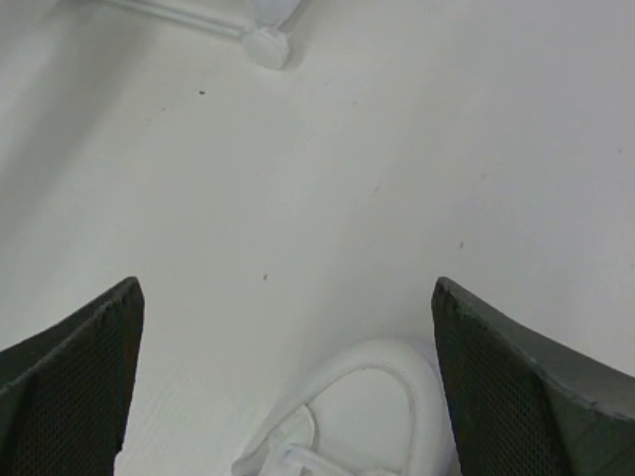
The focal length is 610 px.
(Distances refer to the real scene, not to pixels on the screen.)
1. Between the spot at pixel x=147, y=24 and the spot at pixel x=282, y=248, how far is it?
They're about 26.8cm apart.
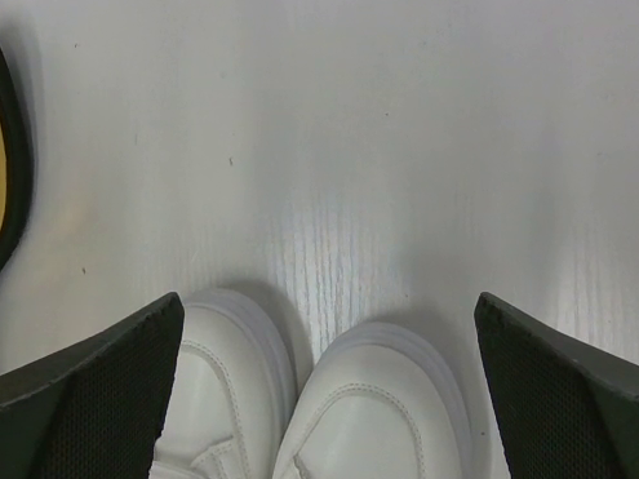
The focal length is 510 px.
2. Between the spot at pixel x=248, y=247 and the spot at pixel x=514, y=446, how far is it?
They're about 18.3cm apart.
